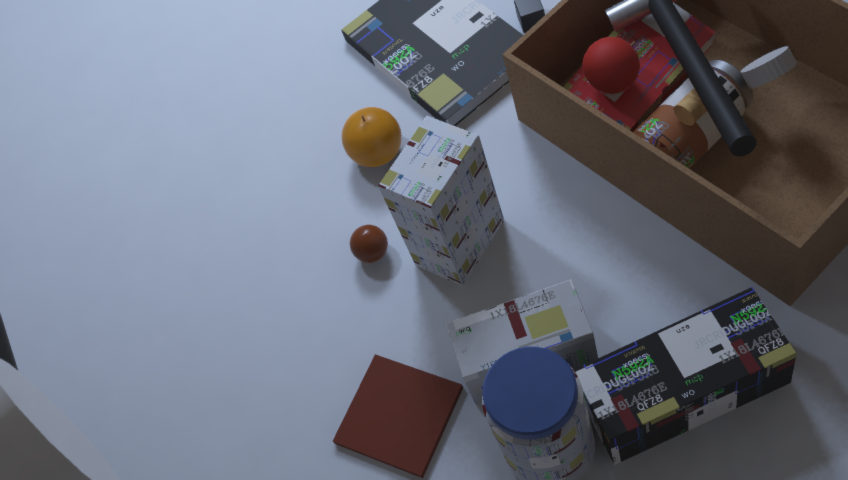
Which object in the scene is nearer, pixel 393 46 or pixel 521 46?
pixel 521 46

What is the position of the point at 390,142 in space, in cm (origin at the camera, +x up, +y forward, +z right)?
(11.2, 121.8, -3.9)

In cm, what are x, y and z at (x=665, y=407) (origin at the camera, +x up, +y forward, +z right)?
(-15.2, 96.4, 22.0)

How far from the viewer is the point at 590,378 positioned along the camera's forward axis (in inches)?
39.11

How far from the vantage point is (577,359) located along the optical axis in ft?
3.46

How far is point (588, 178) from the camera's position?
1.19 metres

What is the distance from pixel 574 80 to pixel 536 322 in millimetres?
305

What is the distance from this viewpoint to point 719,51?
1.23 meters

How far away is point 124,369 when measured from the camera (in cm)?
119.6

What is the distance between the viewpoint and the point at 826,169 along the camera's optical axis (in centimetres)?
112.5

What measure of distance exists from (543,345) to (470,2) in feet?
1.67

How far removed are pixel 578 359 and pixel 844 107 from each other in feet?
1.37

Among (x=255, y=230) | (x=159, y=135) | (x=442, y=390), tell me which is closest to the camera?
(x=442, y=390)

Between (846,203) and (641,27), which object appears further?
(641,27)

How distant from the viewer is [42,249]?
4.297 ft

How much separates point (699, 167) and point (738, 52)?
0.16 metres

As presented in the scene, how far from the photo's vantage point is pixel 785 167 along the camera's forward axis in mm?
1137

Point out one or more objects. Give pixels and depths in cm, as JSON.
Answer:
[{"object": "jar", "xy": [538, 415], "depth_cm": 90.0}, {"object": "block", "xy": [528, 13], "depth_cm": 128.8}]
